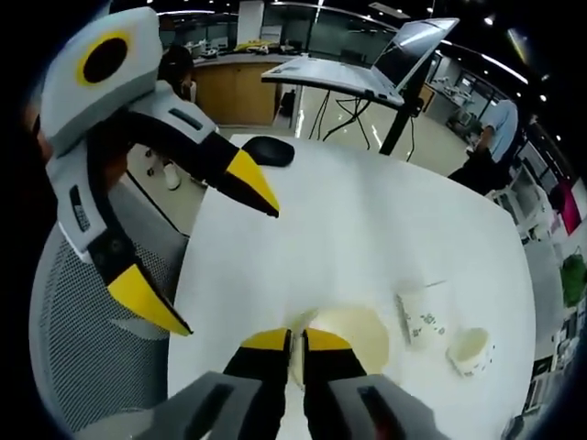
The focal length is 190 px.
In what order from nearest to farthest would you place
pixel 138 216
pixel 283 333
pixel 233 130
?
pixel 283 333, pixel 138 216, pixel 233 130

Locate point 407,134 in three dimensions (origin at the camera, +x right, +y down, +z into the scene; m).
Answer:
(1.529, -1.355, 2.004)

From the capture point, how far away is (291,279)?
237mm

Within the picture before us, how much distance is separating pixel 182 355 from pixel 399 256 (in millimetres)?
336

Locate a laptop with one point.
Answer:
[404, 57]

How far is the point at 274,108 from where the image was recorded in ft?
4.904

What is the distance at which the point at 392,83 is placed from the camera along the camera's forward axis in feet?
0.817

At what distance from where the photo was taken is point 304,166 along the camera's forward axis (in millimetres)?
339

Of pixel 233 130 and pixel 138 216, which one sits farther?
pixel 233 130

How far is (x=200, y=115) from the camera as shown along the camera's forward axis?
106 mm

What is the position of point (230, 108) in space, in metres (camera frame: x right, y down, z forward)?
(-0.577, -1.154, 1.416)

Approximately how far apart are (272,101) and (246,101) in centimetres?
23.7

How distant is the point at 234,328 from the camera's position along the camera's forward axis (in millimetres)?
198

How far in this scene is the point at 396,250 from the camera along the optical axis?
0.276 m

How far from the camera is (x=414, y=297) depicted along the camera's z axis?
201mm

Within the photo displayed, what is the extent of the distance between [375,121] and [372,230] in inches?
96.48

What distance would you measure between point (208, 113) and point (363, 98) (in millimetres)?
1743

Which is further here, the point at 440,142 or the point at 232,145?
the point at 440,142
